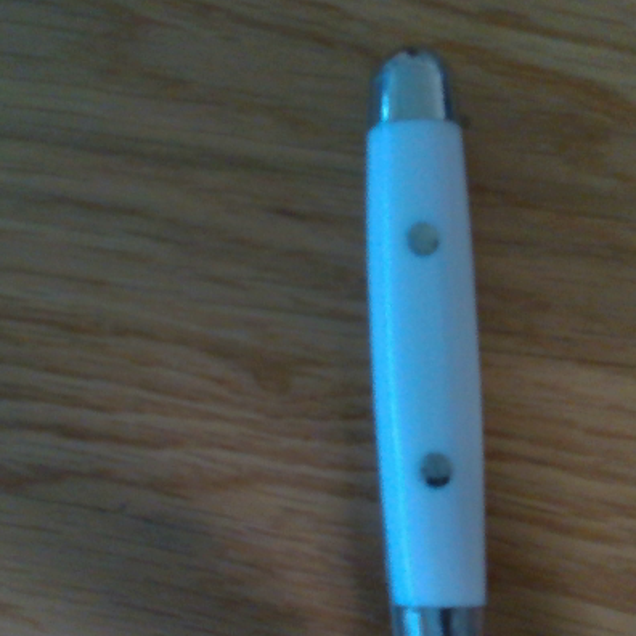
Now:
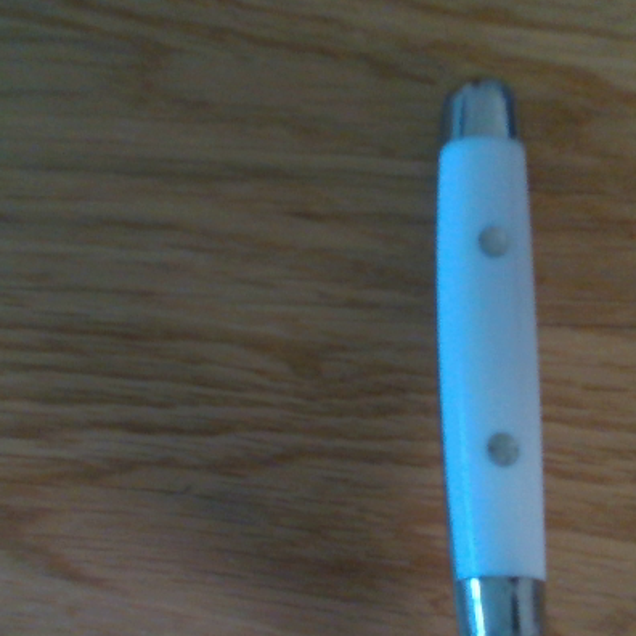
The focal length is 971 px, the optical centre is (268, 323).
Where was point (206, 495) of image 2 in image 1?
[142, 518]
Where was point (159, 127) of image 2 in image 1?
[134, 101]
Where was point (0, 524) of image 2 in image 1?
out of view
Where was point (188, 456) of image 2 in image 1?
[127, 471]
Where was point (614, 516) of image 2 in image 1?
[612, 582]
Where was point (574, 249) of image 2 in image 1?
[583, 275]
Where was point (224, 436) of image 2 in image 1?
[170, 450]
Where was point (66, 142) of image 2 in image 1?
[28, 106]
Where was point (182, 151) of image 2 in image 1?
[156, 129]
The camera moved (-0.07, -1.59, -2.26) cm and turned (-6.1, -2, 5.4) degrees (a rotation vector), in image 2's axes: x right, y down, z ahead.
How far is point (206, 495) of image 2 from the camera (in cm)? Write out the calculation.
In image 1: (142, 518)
Lens distortion: small
Corrected for the turn = (142, 518) rotated by (6.1, 2, -5.4) degrees = (192, 421)
Shift in y = 421 - 495 = -74 px
Pixels from centre = 421 - 323 = 98 px
Depth = (focal length × move down - pixels from centre × move ahead) / shift = (971 × (-1.59) - 98 × (-2.26)) / (-74) = (-1543.89 - (-221.48)) / (-74) = -1322.41 / (-74) = 17.9 cm
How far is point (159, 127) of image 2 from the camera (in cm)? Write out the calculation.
In image 1: (134, 101)
Lens distortion: small
Corrected for the turn = (134, 101) rotated by (6.1, 2, -5.4) degrees = (139, 3)
Shift in y = 3 - 127 = -124 px
Pixels from centre = 3 - 323 = -320 px
Depth = (focal length × move down - pixels from centre × move ahead) / shift = (971 × (-1.59) - (-320) × (-2.26)) / (-124) = (-1543.89 - 723.2) / (-124) = -2267.09 / (-124) = 18.3 cm
